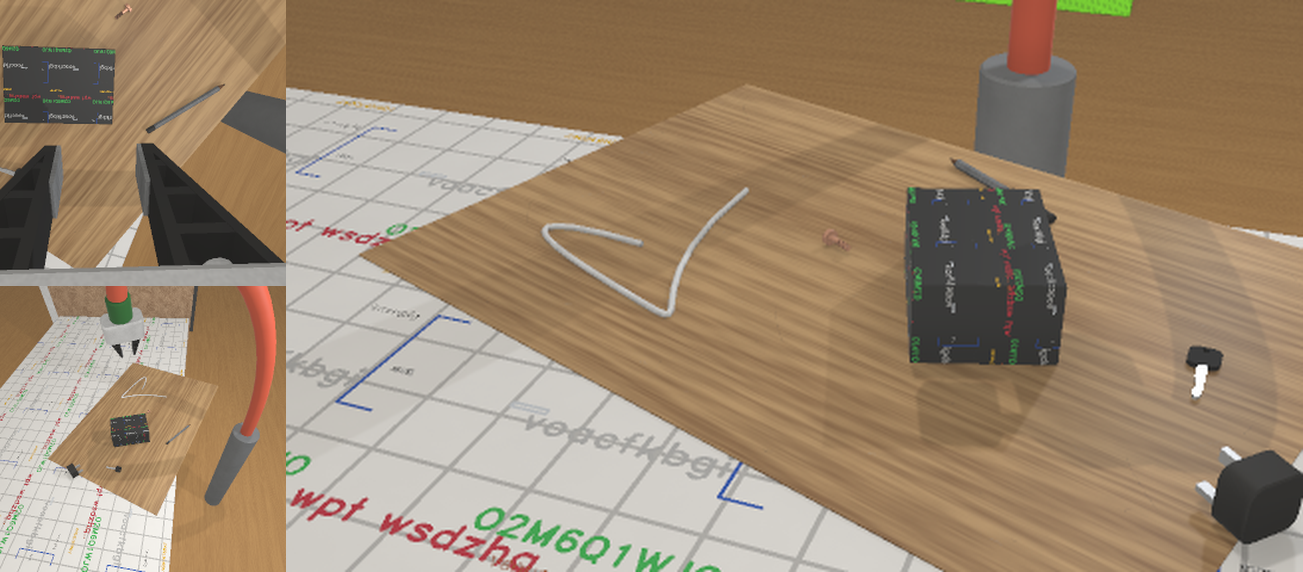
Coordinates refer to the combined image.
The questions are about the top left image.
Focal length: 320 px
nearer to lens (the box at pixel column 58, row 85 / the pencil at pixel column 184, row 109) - The box
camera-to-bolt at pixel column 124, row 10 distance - 39.4 cm
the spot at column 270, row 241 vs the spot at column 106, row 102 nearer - The spot at column 106, row 102
